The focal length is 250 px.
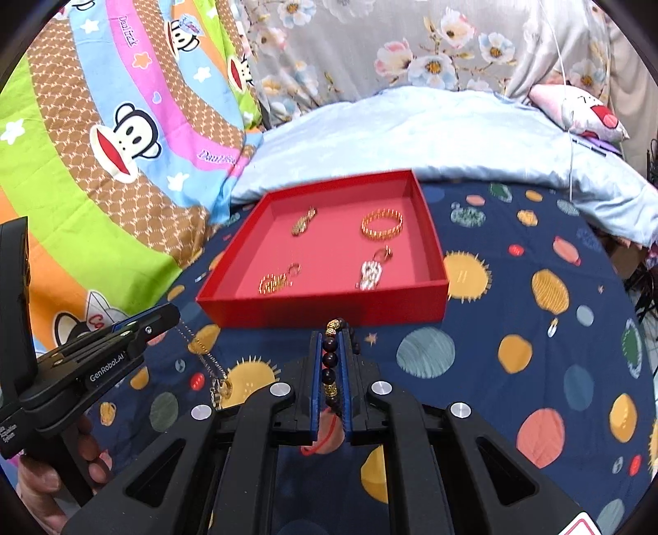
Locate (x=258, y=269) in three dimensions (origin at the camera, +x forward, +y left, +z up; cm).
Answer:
(33.7, 9.8, 1.0)

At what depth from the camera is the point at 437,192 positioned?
1.221 ft

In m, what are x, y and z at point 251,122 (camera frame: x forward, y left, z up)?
(0.861, 0.320, 0.623)

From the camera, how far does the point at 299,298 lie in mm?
211

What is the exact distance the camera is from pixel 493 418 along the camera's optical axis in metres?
0.138

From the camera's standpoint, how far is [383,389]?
7.4 centimetres

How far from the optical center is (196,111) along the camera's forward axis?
23.12 inches

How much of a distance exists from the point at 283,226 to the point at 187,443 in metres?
0.378

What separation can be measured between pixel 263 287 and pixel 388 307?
165mm

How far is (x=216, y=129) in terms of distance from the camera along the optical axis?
2.031 feet

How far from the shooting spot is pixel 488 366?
0.169 metres

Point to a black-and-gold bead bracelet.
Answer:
[330,358]

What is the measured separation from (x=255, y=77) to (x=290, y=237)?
95.1 centimetres

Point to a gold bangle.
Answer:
(381,223)

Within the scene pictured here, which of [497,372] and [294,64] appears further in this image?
[294,64]

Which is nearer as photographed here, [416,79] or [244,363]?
[244,363]

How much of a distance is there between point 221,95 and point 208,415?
92.9 centimetres

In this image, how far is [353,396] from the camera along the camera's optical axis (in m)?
0.074

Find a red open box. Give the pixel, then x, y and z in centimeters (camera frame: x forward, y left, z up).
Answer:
(321, 313), at (22.2, 0.8, -3.2)

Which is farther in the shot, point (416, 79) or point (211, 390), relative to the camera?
point (416, 79)
